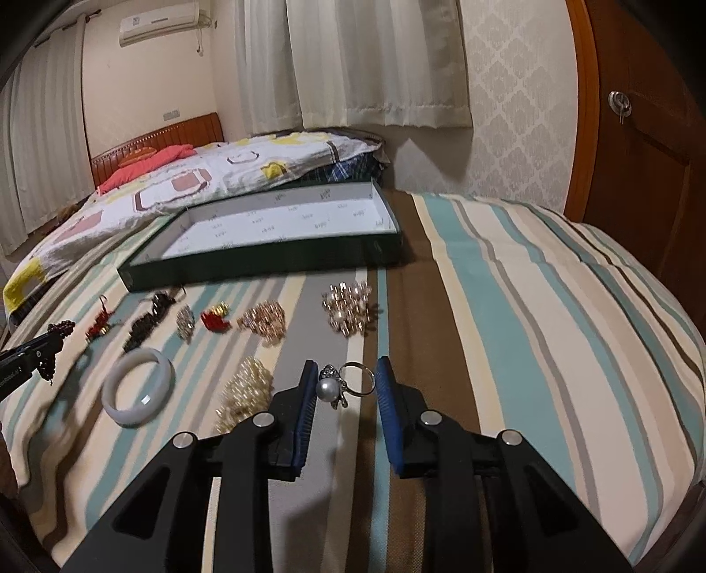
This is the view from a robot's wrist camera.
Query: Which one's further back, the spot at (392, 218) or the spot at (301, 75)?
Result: the spot at (301, 75)
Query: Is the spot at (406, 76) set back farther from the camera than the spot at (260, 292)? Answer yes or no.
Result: yes
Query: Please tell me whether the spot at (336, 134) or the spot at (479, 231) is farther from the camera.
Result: the spot at (336, 134)
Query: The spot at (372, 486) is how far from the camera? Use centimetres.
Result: 10.7 cm
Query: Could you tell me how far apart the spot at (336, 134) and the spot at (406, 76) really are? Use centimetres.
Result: 45.9 cm
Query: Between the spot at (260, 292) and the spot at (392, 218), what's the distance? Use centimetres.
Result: 15.4 cm
